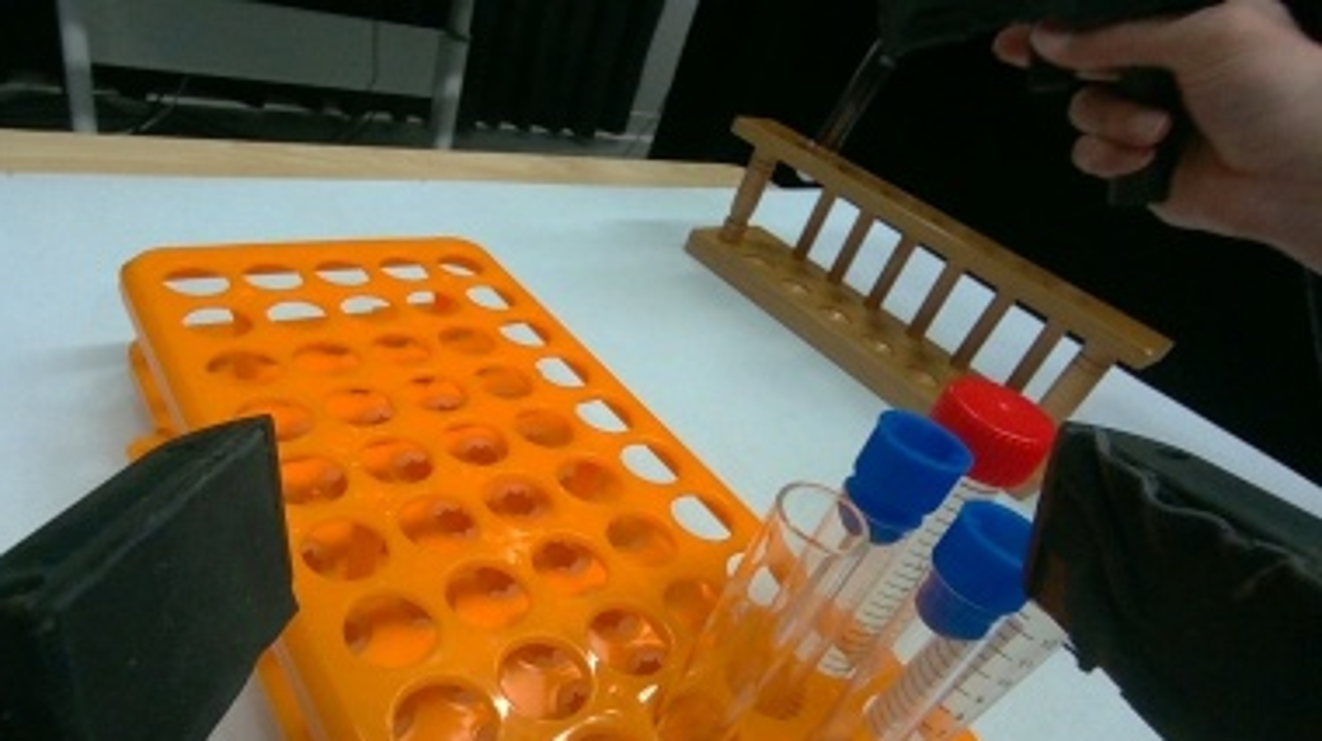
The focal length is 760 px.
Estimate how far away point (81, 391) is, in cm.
24.1
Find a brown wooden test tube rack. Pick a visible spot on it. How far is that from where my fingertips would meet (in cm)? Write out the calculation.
Where the fingertips would meet: pixel (648, 469), depth ≈ 11.4 cm
Brown wooden test tube rack: pixel (885, 349), depth ≈ 41.1 cm
Forward = object depth − fingertip depth = 41.1 − 11.4 = 29.7 cm
Right of the fingertips ≈ 15.4 cm
Down from the fingertips ≈ -4.5 cm
Total distance = √(forward² + right² + down²) = √(29.7² + 15.4² + (-4.5)²) = 33.8 cm
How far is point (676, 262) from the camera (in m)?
0.46
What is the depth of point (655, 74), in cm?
271.9
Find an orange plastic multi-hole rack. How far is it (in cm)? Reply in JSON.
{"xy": [516, 530], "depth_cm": 17.9}
